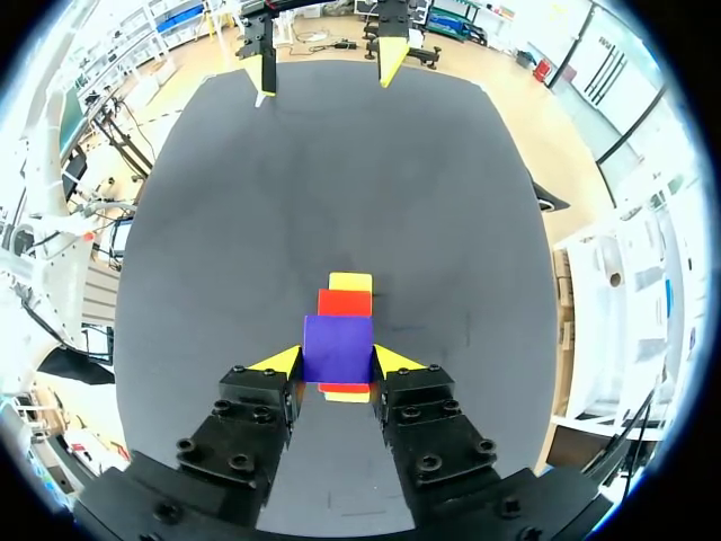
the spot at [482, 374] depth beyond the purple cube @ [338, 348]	0.131m
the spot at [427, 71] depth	0.387m
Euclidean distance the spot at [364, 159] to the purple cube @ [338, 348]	0.274m
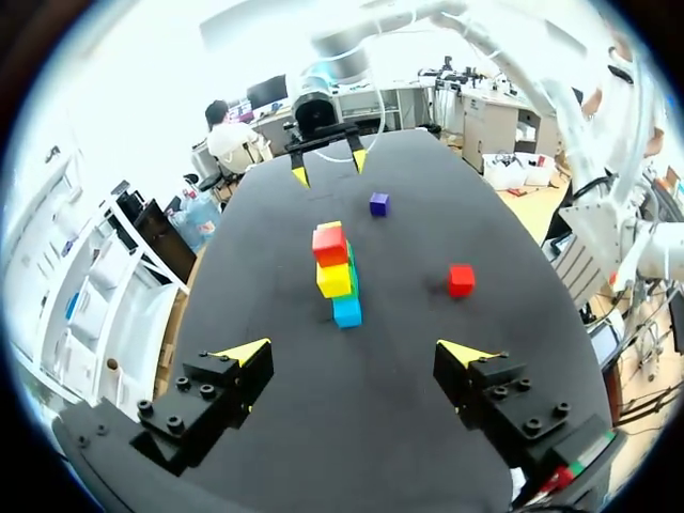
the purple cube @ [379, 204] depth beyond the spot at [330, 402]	0.174m
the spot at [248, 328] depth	0.307m
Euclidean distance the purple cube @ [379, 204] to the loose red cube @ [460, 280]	0.205m
